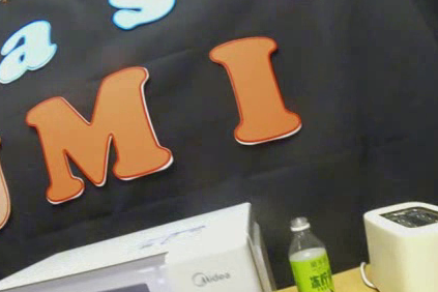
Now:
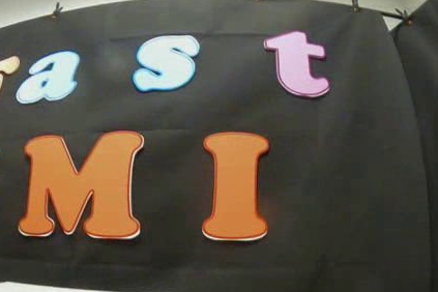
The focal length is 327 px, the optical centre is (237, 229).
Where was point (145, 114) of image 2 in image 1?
[139, 48]
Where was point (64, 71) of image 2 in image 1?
[39, 39]
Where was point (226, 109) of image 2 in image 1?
[221, 21]
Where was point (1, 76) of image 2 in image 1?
out of view
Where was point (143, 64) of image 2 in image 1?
[119, 6]
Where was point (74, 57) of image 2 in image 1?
[43, 24]
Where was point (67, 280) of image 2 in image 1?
[116, 231]
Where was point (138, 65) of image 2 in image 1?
[114, 9]
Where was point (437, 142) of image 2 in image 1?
out of view
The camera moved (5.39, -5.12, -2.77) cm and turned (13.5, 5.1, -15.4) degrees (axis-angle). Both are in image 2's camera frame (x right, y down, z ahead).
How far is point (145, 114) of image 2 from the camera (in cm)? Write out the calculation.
In image 1: (139, 48)
Lens distortion: too large to triangulate
Depth ≈ 75.5 cm
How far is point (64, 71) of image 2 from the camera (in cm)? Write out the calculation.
In image 1: (39, 39)
Lens distortion: too large to triangulate
Depth ≈ 75.3 cm
